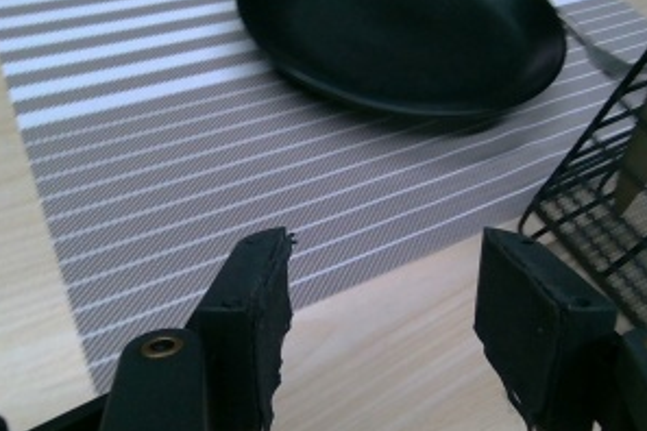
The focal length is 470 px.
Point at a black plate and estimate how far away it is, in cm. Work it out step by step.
Position in the image: (412, 48)
Edges: (262, 50), (565, 50)
Apparent size = 565 − 262 = 303 px
Real size ≈ 18.5 cm
Depth = focal length × real size / apparent size = 470 × 18.5 / 303 = 28.7 cm
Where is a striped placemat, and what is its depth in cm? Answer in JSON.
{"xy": [188, 153], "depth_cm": 24.4}
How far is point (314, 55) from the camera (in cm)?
28.7
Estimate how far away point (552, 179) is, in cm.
21.1
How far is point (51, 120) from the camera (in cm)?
24.7
